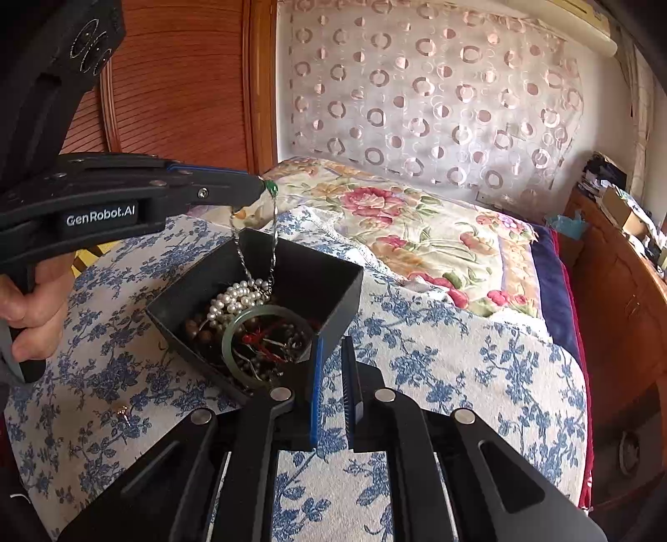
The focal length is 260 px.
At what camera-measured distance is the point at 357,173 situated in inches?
49.75

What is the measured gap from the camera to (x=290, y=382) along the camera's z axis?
3.47 inches

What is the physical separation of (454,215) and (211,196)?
3.579 feet

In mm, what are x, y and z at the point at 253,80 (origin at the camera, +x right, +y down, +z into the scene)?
(-386, -988, 935)

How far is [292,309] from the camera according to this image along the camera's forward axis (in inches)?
9.30

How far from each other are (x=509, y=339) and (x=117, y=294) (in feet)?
1.499

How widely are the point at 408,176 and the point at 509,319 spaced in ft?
5.166

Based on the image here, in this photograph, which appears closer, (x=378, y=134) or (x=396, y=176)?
(x=378, y=134)

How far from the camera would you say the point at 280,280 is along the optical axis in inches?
9.47

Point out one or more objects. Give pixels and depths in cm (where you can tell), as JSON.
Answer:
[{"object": "pearl strand", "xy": [240, 300]}, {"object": "black box", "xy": [334, 275], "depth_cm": 21.0}]

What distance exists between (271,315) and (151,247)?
0.263 meters

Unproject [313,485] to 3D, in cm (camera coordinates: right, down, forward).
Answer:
(-1.2, 13.3, 12.8)

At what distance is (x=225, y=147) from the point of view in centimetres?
101.4

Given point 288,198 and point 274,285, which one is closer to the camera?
point 274,285

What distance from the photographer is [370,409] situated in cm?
7.6

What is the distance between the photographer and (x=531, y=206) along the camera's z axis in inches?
56.65

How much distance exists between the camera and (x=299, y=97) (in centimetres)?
171.9

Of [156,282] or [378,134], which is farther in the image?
[378,134]
